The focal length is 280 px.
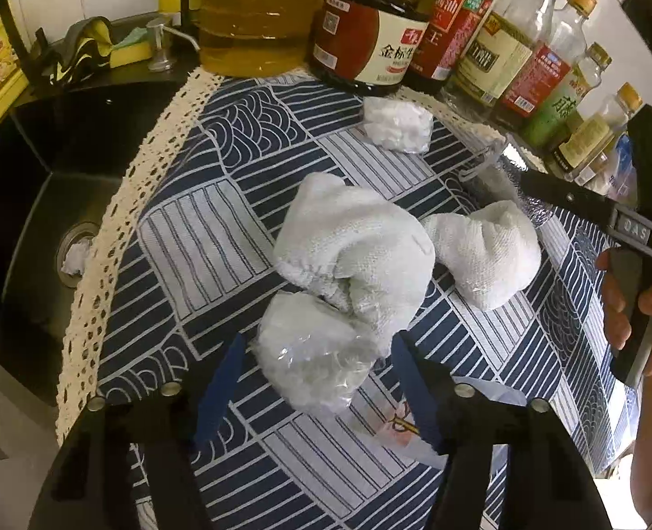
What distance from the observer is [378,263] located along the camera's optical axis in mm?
125

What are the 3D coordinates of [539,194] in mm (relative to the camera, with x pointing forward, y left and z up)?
(140, -143, 47)

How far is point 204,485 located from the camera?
0.347 feet

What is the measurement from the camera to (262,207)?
171 mm

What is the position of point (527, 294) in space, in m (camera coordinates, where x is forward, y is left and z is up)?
(0.195, -0.177, -0.026)

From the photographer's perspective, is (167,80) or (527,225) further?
(167,80)

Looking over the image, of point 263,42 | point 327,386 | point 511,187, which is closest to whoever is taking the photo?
point 327,386

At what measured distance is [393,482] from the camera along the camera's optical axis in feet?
0.416

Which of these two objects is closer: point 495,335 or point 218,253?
point 218,253

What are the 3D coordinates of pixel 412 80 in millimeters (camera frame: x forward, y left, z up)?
(250, -97, 206)

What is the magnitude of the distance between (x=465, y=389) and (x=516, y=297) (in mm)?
163

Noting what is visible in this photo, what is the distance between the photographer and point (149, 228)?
146mm

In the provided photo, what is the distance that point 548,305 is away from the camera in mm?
198

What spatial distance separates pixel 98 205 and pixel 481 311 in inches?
20.41

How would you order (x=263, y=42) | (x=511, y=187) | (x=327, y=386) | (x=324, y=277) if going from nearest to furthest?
(x=327, y=386), (x=324, y=277), (x=511, y=187), (x=263, y=42)

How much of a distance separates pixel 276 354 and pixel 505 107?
0.370 metres

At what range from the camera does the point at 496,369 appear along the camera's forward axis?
16.6cm

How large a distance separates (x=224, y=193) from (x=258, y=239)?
1.55 inches

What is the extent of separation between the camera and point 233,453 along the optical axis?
0.387 ft

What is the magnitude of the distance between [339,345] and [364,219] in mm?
58

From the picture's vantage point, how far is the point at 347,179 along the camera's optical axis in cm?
19.2

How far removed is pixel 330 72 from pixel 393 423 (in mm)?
283

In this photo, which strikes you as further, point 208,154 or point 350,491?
point 208,154
